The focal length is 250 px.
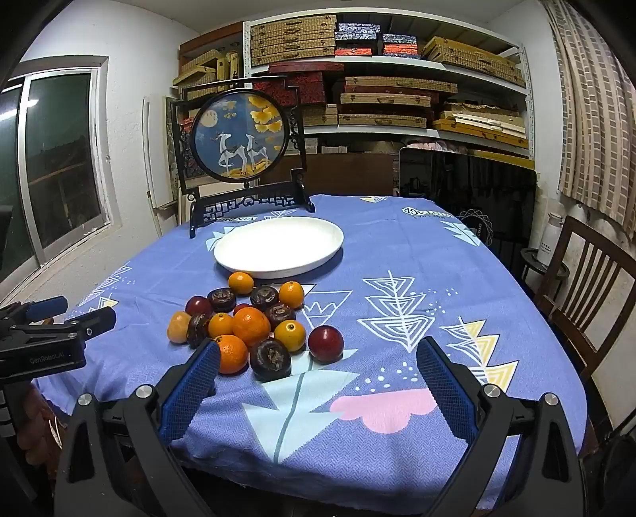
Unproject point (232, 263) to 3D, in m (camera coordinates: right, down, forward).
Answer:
(-0.169, -0.015, 0.453)

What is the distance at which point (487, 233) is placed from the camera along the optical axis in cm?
128.6

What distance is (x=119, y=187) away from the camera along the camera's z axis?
1.064 meters

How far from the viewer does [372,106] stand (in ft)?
3.950

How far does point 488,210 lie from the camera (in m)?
1.226

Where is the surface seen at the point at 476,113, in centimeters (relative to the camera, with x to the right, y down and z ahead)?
(102.4, -102.7, 110.7)

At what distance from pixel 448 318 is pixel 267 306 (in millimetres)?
247

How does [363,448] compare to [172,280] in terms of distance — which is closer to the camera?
[363,448]

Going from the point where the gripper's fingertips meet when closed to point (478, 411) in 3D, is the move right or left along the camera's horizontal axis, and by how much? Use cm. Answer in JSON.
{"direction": "right", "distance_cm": 4.9}

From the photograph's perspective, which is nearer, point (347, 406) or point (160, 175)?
point (347, 406)

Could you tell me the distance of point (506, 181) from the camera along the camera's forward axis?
3.682 ft

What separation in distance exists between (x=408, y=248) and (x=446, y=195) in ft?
3.372

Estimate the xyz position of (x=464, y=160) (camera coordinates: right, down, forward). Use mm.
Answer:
(844, -645, 1142)

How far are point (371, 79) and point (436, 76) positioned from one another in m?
0.495

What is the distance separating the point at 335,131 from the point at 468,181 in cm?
84.7

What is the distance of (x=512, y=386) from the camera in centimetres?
17.7

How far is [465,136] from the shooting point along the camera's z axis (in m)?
1.150

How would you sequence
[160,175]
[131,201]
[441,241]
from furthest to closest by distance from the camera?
[160,175], [131,201], [441,241]

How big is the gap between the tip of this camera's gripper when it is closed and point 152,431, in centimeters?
9.7

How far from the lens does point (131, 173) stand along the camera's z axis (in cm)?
112.9

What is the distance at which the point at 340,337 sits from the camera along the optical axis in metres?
0.251

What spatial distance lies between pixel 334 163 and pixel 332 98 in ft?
1.545

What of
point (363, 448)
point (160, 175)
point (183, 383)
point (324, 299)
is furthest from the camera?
point (160, 175)

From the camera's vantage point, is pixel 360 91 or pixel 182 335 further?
pixel 360 91

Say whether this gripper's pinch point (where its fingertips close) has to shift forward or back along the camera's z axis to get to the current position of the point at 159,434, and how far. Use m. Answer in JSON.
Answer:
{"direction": "back", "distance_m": 0.083}

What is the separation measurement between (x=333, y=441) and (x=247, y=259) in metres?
0.389

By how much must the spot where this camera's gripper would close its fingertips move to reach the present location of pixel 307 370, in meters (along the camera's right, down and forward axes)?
(-0.014, 0.068, 0.114)
